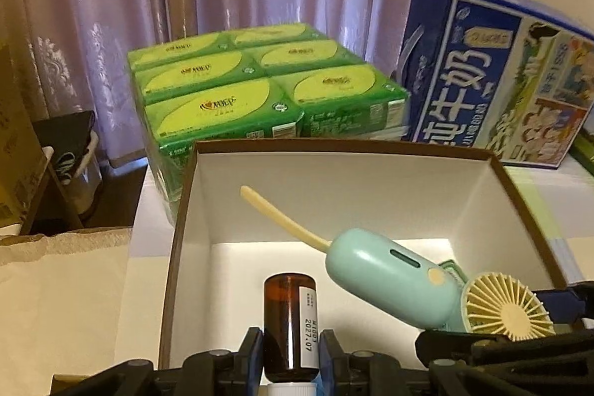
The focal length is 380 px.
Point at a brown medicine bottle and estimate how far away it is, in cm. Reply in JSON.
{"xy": [290, 295], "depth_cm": 14.7}
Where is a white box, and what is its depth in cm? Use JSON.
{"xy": [445, 202], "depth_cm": 30.4}
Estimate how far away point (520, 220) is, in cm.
23.8
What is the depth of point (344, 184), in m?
0.277
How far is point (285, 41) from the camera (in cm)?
39.4
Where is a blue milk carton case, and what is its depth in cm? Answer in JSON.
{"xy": [501, 74], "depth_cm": 32.4}
